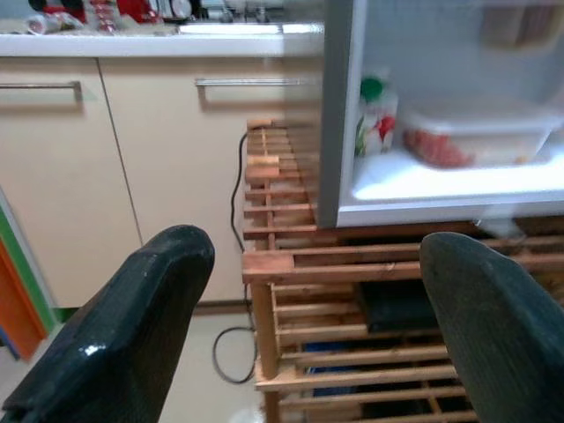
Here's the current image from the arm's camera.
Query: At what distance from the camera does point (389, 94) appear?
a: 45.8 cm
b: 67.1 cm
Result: a: 45.8 cm
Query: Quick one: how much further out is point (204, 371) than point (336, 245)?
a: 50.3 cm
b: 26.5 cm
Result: a: 50.3 cm
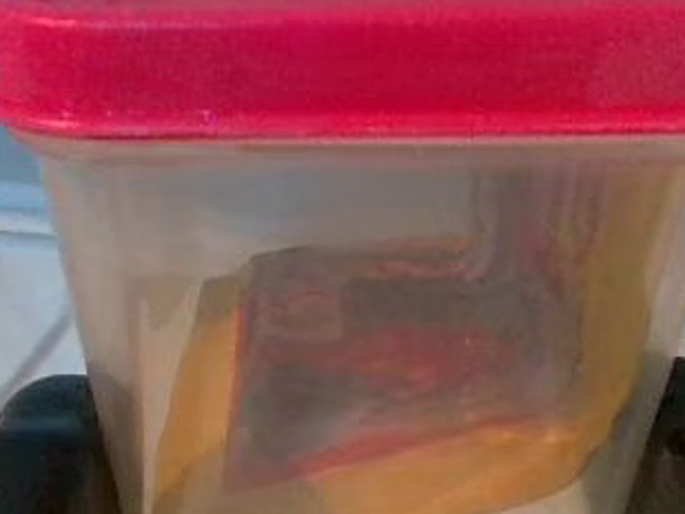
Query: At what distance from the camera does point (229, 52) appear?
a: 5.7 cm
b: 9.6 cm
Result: a: 5.7 cm
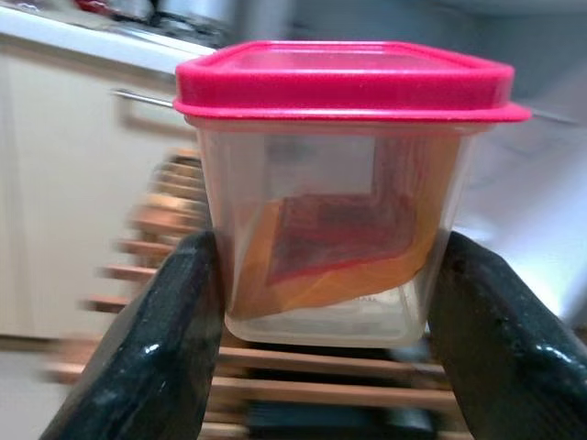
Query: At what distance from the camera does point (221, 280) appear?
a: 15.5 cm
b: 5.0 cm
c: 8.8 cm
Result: c: 8.8 cm
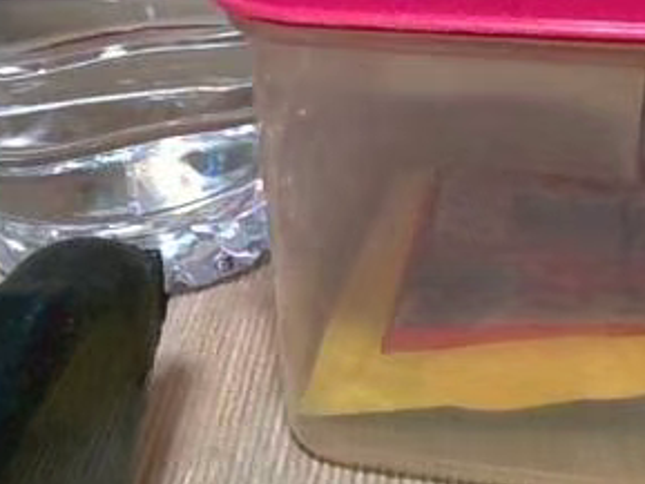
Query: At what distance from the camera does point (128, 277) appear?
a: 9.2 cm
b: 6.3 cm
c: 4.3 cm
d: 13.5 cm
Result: a: 9.2 cm
